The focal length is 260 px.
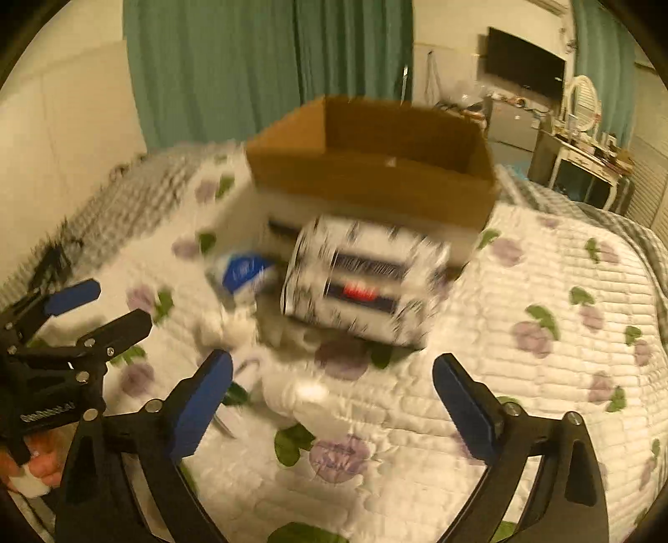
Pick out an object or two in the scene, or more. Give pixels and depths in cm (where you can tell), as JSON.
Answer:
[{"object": "open cardboard box", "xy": [372, 167], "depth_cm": 17.2}, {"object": "dressing table", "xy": [585, 163]}, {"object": "white marbled pack", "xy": [363, 284], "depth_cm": 17.6}]

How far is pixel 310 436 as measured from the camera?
0.17 m

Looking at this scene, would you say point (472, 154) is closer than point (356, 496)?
No

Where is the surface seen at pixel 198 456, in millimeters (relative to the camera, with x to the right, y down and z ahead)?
(-106, 139, 147)

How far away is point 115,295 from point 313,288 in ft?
0.84

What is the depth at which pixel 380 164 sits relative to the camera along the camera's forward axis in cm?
16.8

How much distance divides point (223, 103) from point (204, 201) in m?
1.07

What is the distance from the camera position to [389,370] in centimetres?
19.1

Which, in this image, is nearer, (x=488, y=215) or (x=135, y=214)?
(x=488, y=215)

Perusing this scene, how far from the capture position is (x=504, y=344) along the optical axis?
0.19 m

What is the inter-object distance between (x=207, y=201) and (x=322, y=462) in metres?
0.36

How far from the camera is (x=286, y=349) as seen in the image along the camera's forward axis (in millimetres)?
220

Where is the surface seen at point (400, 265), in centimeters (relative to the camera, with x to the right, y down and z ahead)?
(4.7, -1.0, 17.5)

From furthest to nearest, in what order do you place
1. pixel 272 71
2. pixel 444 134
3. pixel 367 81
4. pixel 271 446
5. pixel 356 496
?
1. pixel 367 81
2. pixel 272 71
3. pixel 444 134
4. pixel 271 446
5. pixel 356 496

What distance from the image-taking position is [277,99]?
1438mm

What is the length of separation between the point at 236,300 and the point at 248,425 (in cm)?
11.5

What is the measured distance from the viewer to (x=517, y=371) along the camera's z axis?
0.17m

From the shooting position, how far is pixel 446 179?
157 millimetres
